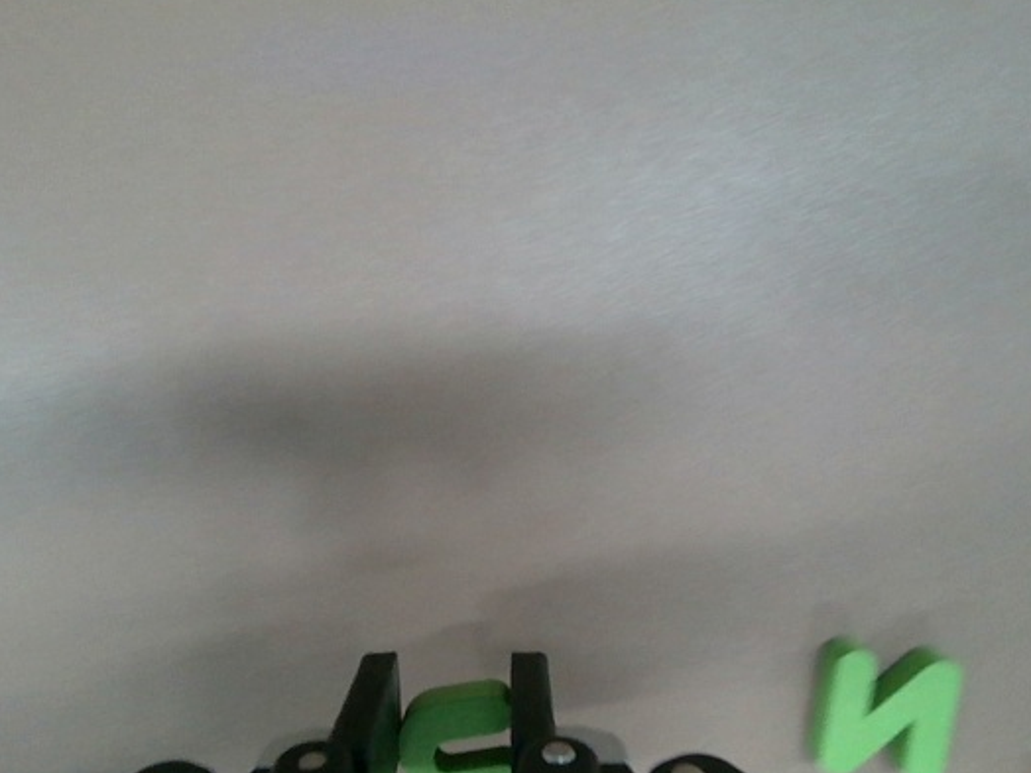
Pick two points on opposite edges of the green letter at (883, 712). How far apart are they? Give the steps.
Actual size ≈ 3.3 cm
Edges: (814, 705), (955, 721)
Size in the image = √((955 − 814)² + (721 − 705)²) = 142 px
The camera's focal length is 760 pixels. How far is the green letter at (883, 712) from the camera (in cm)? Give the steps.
Distance = focal length × actual size / size in the image = 760 × 3.3 / 142 = 17.7 cm
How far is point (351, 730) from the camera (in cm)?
12.8
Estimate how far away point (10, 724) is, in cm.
19.2
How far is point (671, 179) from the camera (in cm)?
17.3
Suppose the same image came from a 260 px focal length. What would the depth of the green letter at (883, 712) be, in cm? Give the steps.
Distance = focal length × actual size / size in the image = 260 × 3.3 / 142 = 6.0 cm
